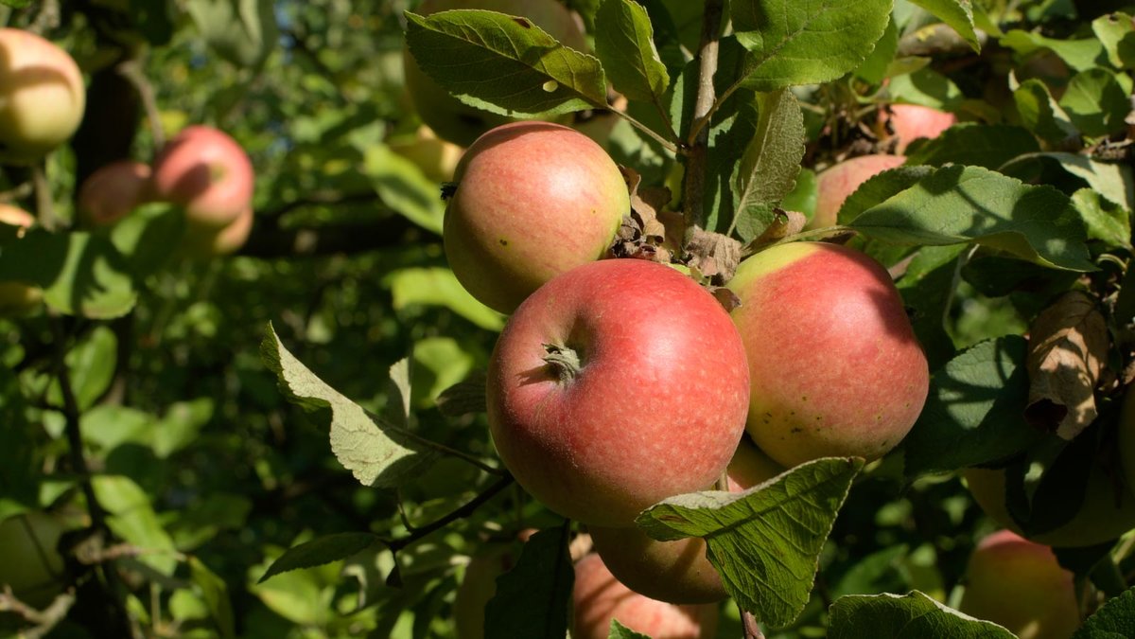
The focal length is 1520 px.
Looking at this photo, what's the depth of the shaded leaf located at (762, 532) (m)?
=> 0.406 m
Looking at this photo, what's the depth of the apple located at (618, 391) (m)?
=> 0.415 m
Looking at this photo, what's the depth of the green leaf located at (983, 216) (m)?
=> 0.464 m
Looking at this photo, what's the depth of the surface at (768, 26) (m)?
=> 0.463 m
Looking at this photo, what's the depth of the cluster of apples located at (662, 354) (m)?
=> 0.415 m
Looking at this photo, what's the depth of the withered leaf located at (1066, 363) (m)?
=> 0.484 m
